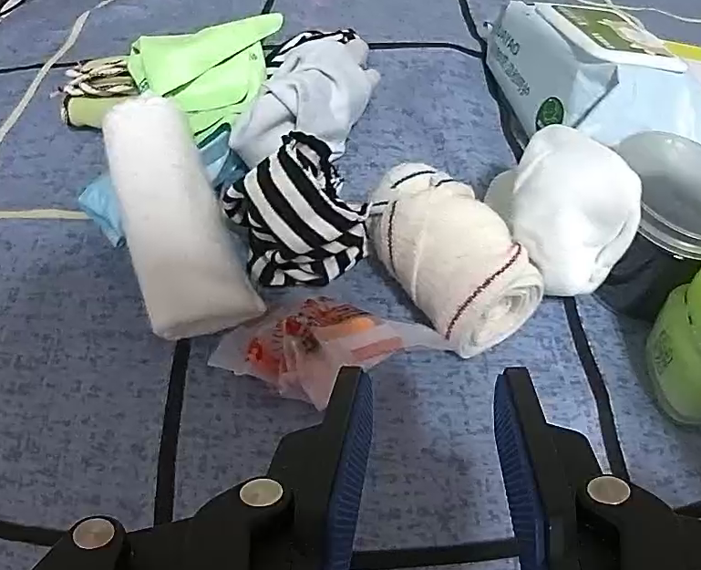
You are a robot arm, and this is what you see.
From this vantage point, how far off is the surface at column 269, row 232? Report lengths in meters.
Around 0.195 m
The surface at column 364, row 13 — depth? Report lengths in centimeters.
Around 41.1 cm
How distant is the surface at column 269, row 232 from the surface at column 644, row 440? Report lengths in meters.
Around 0.164 m
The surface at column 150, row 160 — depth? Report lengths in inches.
Around 8.4 in
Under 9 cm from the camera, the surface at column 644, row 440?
Nope
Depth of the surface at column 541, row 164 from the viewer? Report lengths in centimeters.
Around 20.5 cm
